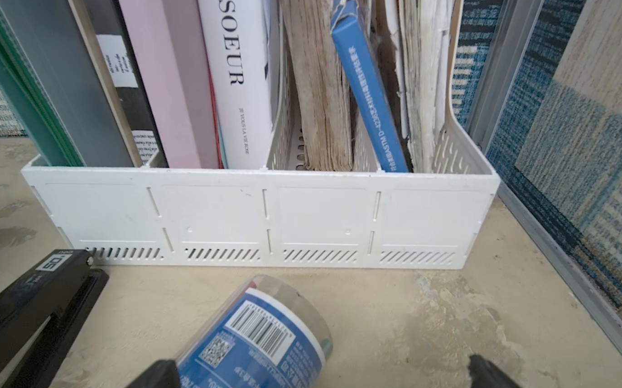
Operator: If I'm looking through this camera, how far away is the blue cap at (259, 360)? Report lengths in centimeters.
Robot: 14.0 cm
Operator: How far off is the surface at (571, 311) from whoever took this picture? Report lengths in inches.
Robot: 9.0 in
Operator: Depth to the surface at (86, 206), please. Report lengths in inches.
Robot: 9.0 in
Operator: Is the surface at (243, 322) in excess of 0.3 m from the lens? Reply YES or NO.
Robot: NO
